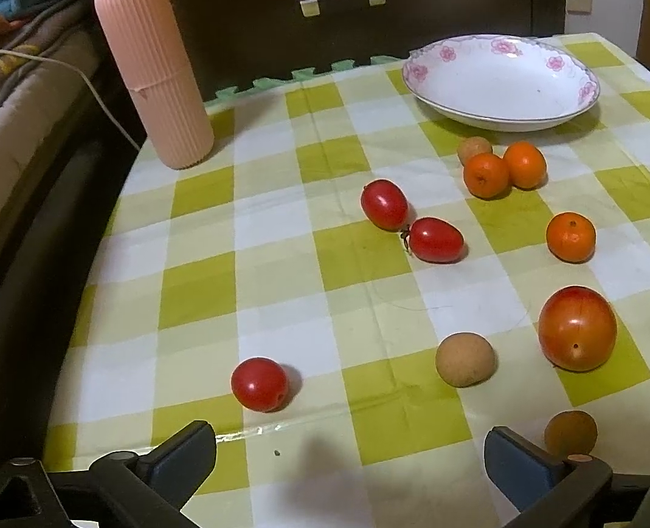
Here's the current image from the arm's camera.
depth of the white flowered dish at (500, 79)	41 centimetres
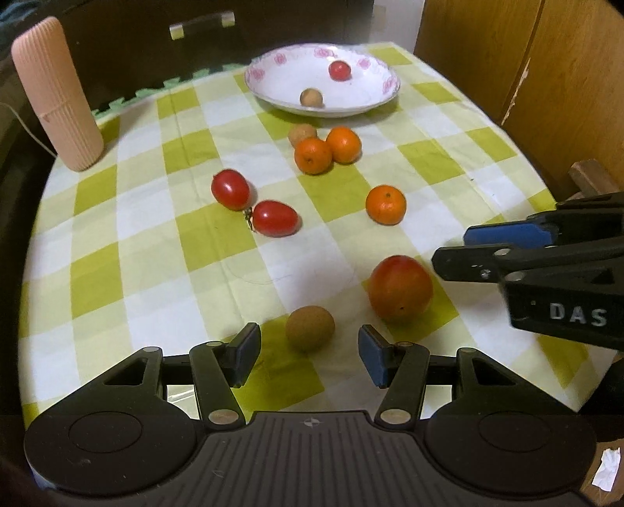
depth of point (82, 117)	21 centimetres
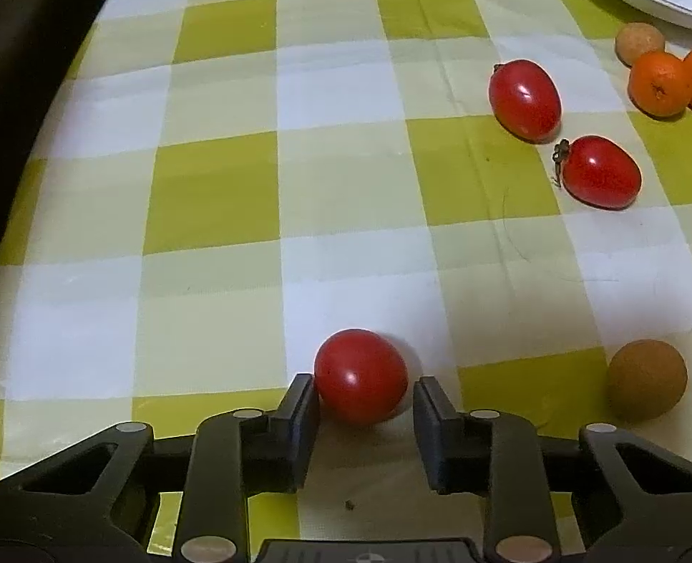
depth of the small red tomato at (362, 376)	15 centimetres
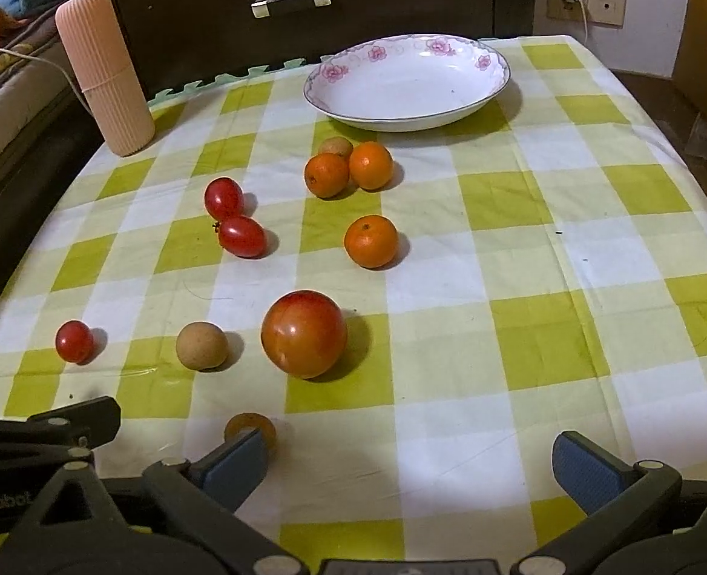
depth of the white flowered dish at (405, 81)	41 centimetres
